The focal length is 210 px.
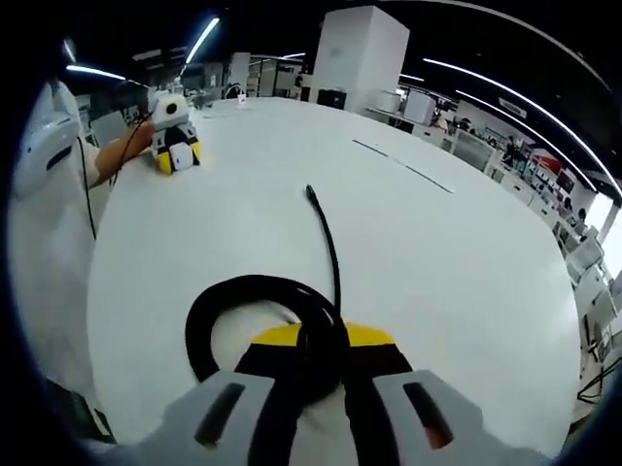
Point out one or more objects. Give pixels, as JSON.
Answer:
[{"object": "coiled black cable", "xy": [255, 313]}]

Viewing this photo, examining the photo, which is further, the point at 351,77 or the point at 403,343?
the point at 351,77

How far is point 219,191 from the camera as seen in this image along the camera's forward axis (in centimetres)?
22.8

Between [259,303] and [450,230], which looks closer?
[259,303]

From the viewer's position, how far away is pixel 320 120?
0.701m

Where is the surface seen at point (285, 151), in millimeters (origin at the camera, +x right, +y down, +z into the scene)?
(-71, -163, 362)

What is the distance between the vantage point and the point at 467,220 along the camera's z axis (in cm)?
28.6

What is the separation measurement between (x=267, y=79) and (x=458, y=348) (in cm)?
666.8

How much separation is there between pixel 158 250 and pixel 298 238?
136 mm

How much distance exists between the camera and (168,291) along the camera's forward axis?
119mm

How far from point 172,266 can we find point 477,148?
7.225ft

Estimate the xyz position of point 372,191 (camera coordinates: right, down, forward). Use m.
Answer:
(0.073, -0.066, 0.288)

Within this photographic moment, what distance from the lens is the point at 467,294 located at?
0.164 meters

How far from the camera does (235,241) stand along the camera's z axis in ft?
0.563

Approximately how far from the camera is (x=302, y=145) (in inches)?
16.25

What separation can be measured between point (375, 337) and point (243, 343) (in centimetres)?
7.8

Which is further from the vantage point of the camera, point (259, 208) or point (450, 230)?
point (450, 230)

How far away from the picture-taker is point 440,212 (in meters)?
0.283
